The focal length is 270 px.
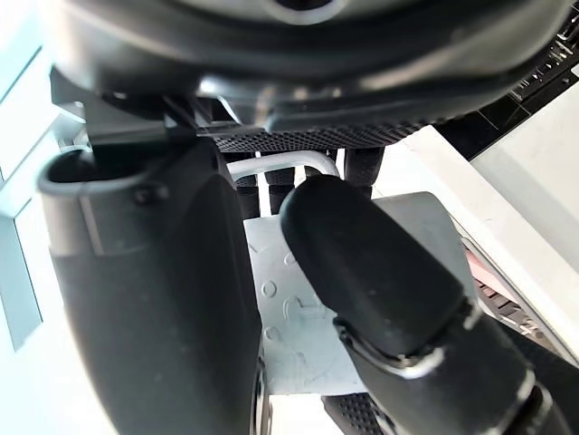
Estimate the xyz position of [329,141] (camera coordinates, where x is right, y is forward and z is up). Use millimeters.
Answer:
(10, 84, 25)

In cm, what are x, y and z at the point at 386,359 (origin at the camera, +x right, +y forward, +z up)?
(1.9, 5.6, -2.8)

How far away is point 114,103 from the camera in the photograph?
48 mm

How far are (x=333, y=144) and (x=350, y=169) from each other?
0.142 ft

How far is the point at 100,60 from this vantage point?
4.4cm

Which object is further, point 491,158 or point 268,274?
point 491,158

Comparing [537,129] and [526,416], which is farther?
[537,129]

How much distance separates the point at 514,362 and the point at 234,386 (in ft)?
0.193

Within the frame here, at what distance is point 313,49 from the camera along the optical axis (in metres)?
0.044

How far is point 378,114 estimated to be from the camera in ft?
0.181

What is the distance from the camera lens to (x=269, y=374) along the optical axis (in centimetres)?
8.4

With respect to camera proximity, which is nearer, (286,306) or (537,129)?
(286,306)

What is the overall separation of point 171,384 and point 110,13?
64mm

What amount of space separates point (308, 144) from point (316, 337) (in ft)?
0.203

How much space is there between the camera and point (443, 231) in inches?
3.63

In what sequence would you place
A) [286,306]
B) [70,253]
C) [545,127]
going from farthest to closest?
[545,127] → [286,306] → [70,253]

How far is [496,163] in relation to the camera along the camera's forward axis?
36.0 centimetres

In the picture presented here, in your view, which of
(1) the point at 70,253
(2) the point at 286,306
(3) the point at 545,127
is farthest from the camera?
(3) the point at 545,127

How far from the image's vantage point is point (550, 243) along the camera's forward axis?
32.0 centimetres

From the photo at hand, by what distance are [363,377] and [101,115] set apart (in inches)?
3.03

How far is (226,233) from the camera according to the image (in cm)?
6.2

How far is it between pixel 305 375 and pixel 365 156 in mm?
89

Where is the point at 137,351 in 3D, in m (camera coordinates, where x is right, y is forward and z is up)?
(-0.029, 0.051, -0.024)
